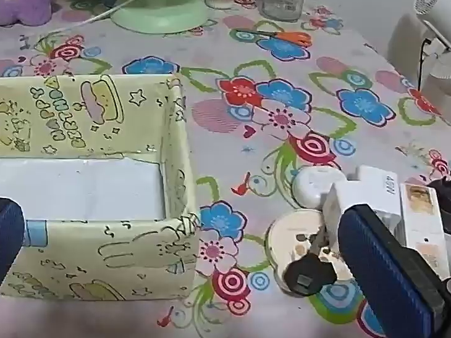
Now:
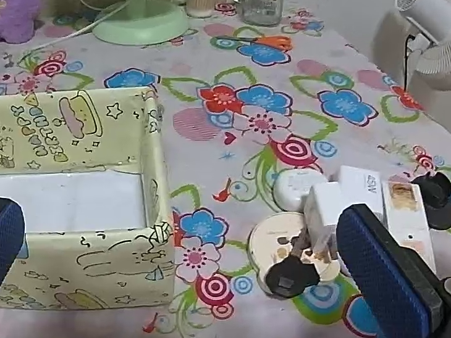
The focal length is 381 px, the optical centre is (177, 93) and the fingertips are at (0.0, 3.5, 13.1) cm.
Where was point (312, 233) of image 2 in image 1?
[330, 231]
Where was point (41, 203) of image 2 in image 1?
[56, 190]
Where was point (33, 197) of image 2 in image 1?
[48, 182]
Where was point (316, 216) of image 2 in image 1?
[336, 215]
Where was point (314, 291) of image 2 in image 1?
[330, 290]
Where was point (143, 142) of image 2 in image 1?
[166, 131]
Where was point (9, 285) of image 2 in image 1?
[23, 273]
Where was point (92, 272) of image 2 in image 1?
[112, 263]
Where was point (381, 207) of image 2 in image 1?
[398, 209]
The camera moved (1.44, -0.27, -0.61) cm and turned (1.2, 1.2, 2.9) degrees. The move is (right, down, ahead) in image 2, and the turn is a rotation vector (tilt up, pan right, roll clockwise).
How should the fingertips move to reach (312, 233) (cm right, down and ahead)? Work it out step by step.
Match in image 1: (330, 231)
Lens distortion: too large to triangulate
Estimated depth ≈ 28.6 cm
Right of the camera ≈ 11.1 cm
Down from the camera ≈ 11.6 cm
Offset = (right, down, depth) - fingertips = (11.1, 11.6, 28.6) - (0.0, 3.5, 13.1) = (11.1, 8.1, 15.5) cm
Would closing now pinch that exact spot? no
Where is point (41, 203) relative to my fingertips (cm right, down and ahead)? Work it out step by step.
Match in image 1: (56, 190)
Lens distortion: too large to triangulate
Estimated depth ≈ 32.2 cm
Right of the camera ≈ -12.5 cm
Down from the camera ≈ 10.1 cm
Offset = (right, down, depth) - fingertips = (-12.5, 10.1, 32.2) - (0.0, 3.5, 13.1) = (-12.5, 6.6, 19.1) cm
Would closing now pinch that exact spot? no
